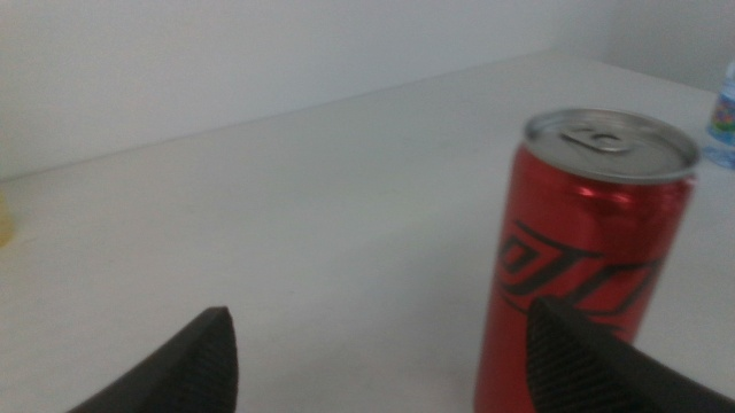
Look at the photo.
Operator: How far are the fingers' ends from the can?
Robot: 8.2 centimeters.
